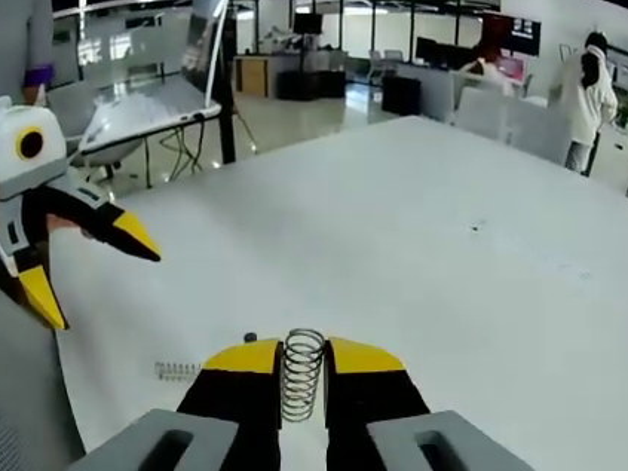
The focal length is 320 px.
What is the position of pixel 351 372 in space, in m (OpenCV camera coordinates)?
(0.012, 0.042, 0.089)

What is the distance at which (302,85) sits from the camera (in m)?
4.374

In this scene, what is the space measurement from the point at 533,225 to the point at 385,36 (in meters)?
5.395

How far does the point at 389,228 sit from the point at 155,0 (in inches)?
223.57

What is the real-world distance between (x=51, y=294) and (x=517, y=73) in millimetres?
3450

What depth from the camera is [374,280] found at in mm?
382

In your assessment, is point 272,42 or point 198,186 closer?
point 198,186

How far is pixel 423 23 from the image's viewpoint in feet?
14.130

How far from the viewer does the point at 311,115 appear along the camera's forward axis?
3.785 meters

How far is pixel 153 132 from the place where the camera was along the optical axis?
0.473 meters

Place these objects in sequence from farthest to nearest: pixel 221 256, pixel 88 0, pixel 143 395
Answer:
1. pixel 88 0
2. pixel 221 256
3. pixel 143 395

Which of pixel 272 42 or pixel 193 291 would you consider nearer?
pixel 193 291

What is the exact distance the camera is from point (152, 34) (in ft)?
12.575

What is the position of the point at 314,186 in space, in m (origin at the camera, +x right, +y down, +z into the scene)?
(0.000, -0.093, 0.592)

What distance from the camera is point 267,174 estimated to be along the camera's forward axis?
2.080 ft

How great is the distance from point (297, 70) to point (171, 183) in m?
4.510

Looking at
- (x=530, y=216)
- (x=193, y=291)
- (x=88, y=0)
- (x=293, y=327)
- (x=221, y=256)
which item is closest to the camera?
(x=293, y=327)

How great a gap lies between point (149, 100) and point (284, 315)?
57.0cm

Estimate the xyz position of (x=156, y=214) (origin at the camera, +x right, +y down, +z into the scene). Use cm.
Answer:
(-26.9, -3.1, 49.0)

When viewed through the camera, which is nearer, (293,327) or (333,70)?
(293,327)

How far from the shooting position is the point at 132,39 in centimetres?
374.0

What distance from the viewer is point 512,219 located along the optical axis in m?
0.508

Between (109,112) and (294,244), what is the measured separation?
531 mm
